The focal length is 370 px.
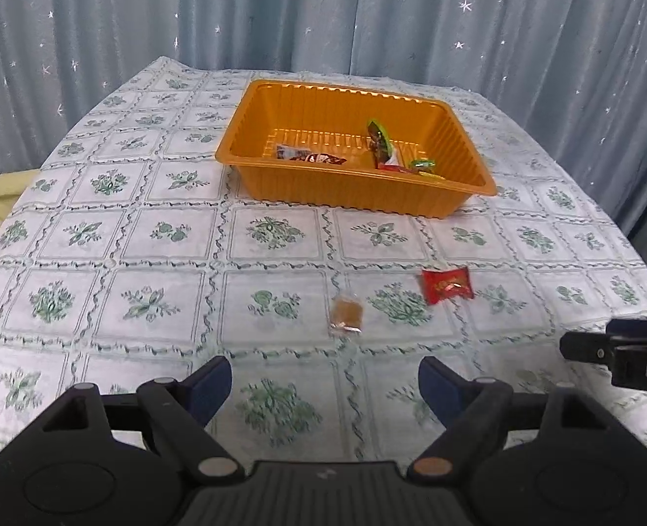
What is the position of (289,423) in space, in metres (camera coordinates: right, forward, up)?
(-0.022, 0.217, -0.102)

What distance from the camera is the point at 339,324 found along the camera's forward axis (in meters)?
0.270

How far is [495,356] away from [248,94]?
39.4 cm

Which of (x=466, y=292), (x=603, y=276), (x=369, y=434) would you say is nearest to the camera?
(x=369, y=434)

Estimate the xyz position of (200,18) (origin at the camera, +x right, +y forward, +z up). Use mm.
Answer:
(-271, 644, 539)

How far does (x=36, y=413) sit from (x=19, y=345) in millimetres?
68

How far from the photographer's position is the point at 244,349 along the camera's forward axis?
0.252 meters

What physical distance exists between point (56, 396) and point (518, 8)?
113.0 centimetres

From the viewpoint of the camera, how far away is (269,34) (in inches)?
28.37

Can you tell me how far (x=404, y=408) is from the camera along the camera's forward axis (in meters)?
0.232

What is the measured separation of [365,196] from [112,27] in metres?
0.741

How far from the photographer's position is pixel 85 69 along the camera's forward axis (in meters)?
0.651

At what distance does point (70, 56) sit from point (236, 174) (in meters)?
0.668

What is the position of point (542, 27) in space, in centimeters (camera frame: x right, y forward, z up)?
(58.8, 70.5, 63.9)

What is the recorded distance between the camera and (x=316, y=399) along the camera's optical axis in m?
0.232

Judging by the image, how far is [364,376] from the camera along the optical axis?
0.810 ft

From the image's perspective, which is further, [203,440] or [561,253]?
[561,253]

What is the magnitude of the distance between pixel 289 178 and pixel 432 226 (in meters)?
0.157

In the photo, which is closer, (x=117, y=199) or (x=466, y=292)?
(x=466, y=292)

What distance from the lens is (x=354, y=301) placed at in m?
0.293

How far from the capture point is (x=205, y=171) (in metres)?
0.404

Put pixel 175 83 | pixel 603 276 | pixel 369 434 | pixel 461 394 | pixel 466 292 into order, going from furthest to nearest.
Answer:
pixel 175 83 > pixel 603 276 > pixel 466 292 > pixel 369 434 > pixel 461 394
